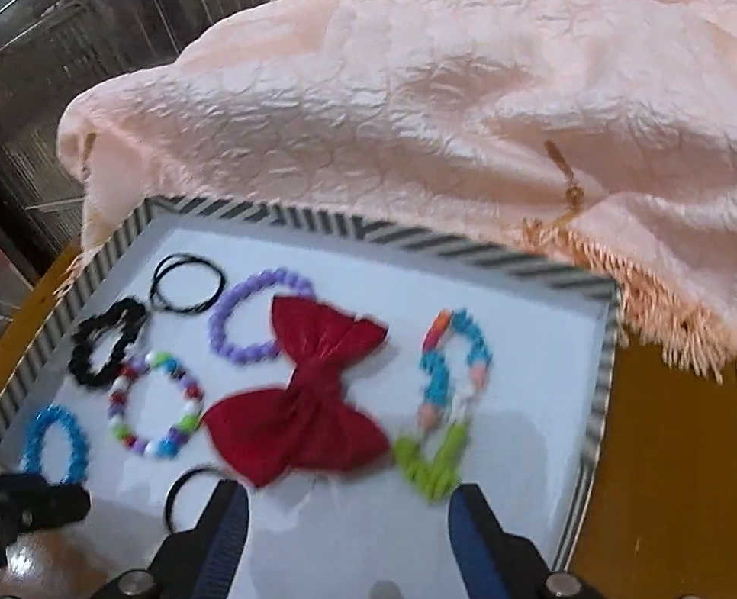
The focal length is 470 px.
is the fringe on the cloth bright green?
no, it's peachy pink
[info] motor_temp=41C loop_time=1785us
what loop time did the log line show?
1785 us
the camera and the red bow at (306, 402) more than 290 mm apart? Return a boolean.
false
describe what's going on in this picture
a shallow white tray with a striped rim sits on a brown surface, holding a bow plus several beaded bracelets and dark bands. a shiny pale pink fringed cloth is piled up behind it. dark gripper fingers reach in from the bottom edge.
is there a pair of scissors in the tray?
no, there aren't any scissors in the tray.
